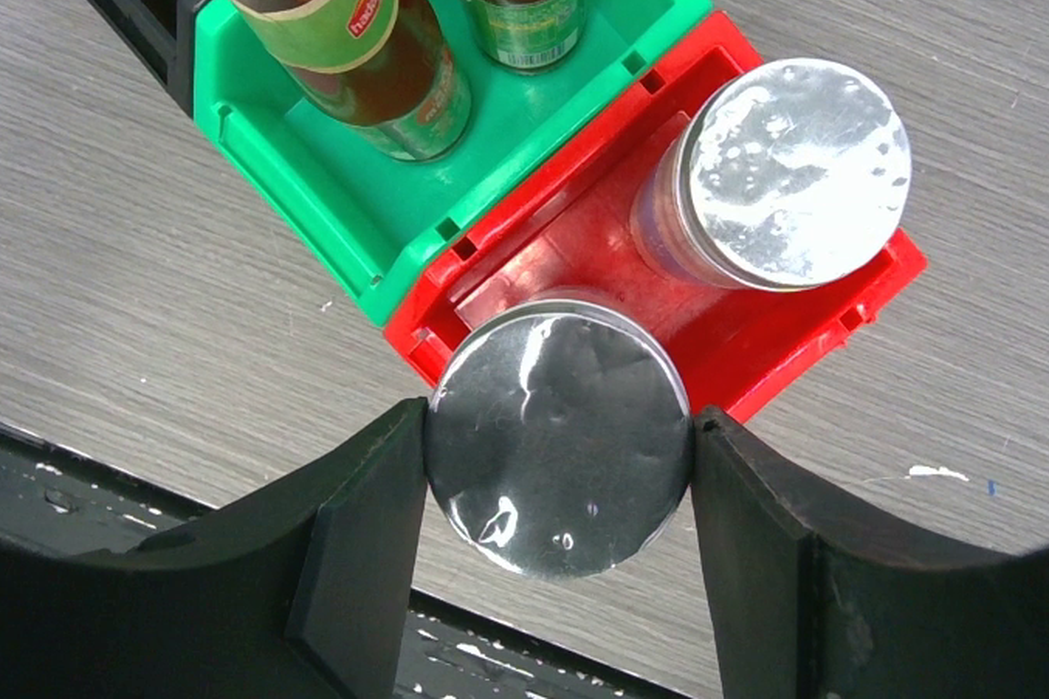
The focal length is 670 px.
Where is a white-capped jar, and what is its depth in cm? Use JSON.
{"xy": [558, 428], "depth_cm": 13.5}
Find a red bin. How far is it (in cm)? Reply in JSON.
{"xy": [837, 320], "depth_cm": 24.2}
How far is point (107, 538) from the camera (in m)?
0.332
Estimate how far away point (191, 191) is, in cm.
32.0
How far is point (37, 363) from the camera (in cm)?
32.7
